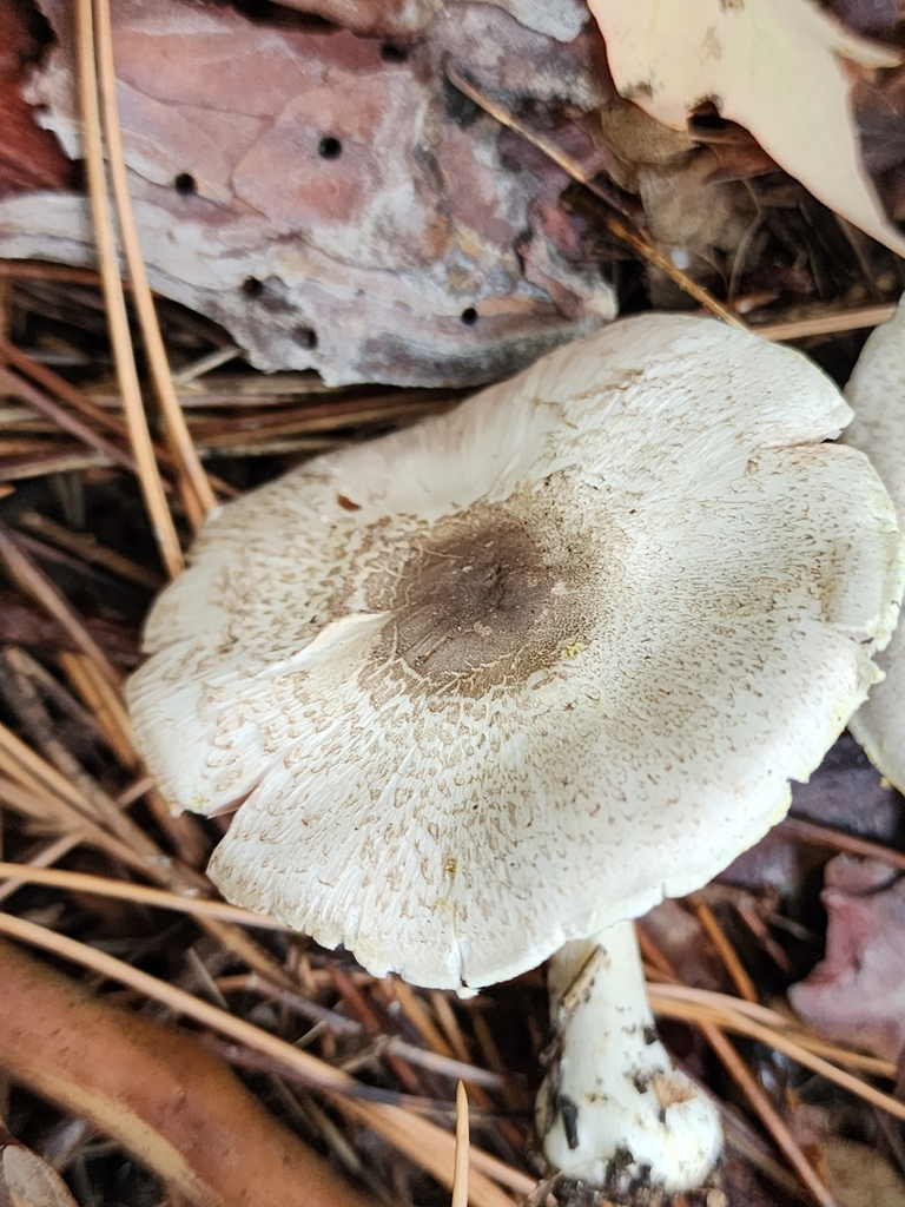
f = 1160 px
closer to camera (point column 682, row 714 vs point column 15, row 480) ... point column 682, row 714
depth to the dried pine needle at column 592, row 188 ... 15.8 centimetres
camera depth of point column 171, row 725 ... 14.6 centimetres
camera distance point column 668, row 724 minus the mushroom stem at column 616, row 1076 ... -2.3 centimetres
